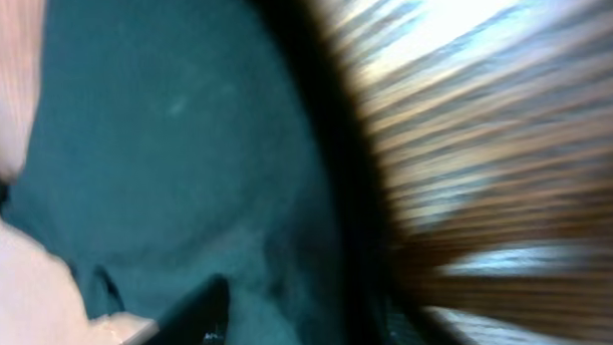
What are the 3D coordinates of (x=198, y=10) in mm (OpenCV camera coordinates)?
(-27, -41, 81)

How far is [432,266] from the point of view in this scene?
81mm

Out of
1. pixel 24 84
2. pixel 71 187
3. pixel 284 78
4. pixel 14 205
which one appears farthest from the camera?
pixel 14 205

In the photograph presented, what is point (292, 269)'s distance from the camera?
0.106 metres

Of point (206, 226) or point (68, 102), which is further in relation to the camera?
point (68, 102)

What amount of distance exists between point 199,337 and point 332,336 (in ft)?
0.170

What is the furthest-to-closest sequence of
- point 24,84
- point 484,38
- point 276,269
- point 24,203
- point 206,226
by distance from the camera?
point 24,203, point 24,84, point 206,226, point 276,269, point 484,38

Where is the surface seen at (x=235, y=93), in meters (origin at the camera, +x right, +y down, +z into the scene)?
(-0.019, -0.021, 0.088)

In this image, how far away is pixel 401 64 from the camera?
60 millimetres

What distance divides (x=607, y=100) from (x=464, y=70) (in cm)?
1.9

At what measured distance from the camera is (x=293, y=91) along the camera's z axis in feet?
0.253

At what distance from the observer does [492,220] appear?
0.065 m

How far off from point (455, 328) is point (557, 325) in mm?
24

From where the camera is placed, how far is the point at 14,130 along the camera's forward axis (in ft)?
0.889

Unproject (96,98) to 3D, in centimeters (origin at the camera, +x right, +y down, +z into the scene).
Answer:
(-9.4, -3.3, 14.3)

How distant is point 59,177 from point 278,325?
0.220 m

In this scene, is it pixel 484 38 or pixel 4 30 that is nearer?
pixel 484 38

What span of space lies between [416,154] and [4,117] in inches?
13.76

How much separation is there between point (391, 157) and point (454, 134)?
0.047 ft

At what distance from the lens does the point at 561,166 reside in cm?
5.4

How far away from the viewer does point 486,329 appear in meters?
0.081

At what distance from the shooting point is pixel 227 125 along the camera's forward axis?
97 mm

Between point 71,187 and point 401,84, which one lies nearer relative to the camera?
point 401,84
